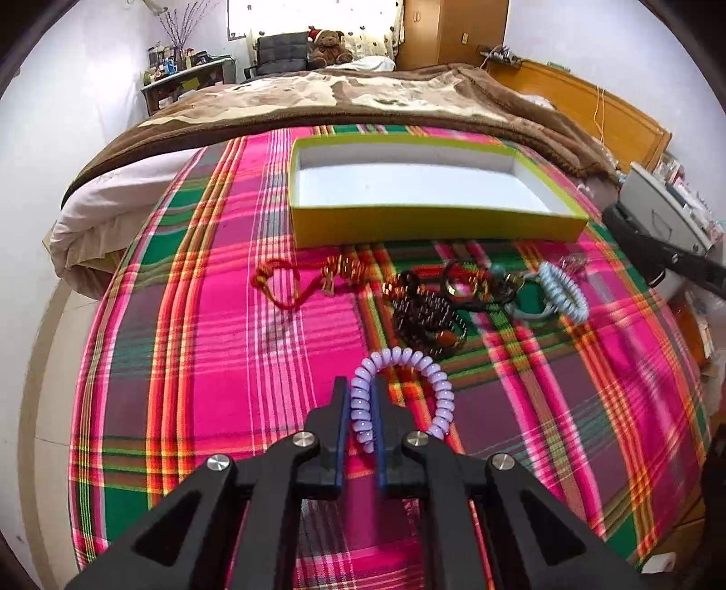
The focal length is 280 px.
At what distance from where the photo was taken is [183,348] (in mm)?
137

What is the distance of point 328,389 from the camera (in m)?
0.13

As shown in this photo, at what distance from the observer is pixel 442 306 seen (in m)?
0.15

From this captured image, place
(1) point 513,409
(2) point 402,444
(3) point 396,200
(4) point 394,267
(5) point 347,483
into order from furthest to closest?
1. (3) point 396,200
2. (4) point 394,267
3. (1) point 513,409
4. (5) point 347,483
5. (2) point 402,444

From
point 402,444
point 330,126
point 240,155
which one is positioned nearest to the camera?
point 402,444

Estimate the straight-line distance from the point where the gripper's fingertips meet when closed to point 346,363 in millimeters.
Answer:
14

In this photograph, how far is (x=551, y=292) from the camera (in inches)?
5.98

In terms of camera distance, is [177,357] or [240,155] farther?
[240,155]

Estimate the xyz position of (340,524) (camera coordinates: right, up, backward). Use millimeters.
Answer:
(-8, -90, -93)

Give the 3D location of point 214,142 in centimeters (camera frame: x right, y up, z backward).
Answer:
(-28.4, 33.4, -42.0)

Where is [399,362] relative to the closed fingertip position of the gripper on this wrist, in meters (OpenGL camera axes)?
(0.020, 0.010, -0.005)

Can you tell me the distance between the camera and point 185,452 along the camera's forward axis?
0.341 ft

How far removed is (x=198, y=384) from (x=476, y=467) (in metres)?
0.13

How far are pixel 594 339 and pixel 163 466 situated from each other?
28.4 centimetres

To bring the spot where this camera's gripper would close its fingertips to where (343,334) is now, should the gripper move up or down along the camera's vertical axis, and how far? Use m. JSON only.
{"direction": "up", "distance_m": 0.023}

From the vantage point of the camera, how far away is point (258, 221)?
20.6cm

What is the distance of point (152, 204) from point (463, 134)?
22.78 inches

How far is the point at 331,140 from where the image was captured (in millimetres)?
254

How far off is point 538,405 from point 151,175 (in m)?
0.63

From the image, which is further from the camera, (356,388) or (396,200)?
(396,200)

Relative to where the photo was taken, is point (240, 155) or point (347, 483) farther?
point (240, 155)

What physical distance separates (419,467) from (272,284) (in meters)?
0.14

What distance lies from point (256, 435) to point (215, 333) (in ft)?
0.21

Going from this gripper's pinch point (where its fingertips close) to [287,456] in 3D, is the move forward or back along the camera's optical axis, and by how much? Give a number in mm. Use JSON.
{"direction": "back", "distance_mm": 66}

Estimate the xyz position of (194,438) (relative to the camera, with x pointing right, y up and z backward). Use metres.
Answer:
(-0.080, -0.061, -0.109)

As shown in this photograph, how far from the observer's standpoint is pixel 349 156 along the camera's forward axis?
0.27m

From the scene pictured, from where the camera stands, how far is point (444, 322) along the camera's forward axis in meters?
0.14
